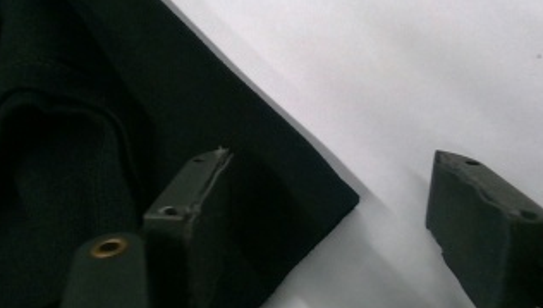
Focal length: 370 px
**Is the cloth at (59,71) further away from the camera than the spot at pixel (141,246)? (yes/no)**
Yes.

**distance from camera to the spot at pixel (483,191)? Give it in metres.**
The spot at pixel (483,191) sits about 0.069 m away.

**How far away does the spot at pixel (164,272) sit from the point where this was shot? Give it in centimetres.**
It's roughly 6.7 cm from the lens.

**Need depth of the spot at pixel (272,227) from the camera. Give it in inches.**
I'd say 4.0 in.

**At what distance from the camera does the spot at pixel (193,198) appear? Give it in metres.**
It's roughly 0.073 m from the lens.

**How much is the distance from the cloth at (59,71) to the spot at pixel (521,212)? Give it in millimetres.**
About 132 mm.

